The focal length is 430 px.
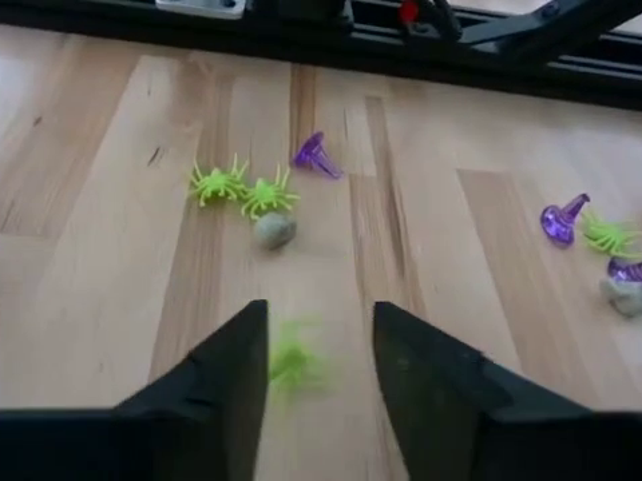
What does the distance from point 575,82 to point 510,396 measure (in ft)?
0.94

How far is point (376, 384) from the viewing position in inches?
5.76

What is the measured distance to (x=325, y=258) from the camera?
175mm

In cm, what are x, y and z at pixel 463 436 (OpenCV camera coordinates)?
(2.1, 2.9, 6.6)

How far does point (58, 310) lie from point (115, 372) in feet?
0.10

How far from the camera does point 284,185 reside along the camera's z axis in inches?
7.67

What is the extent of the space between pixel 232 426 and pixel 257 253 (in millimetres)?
112

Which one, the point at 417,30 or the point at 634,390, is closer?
the point at 634,390

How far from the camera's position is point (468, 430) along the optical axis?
64 mm

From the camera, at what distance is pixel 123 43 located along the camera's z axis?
0.799ft

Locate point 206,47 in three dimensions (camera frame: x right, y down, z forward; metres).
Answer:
(-0.068, -0.115, 0.253)

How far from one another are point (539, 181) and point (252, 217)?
0.15m

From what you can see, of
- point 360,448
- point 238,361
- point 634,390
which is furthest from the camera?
point 634,390

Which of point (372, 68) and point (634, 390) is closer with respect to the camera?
point (634, 390)

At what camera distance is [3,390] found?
4.70 inches

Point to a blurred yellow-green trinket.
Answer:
(293,361)

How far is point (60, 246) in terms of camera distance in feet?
0.50

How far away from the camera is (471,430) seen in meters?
0.06
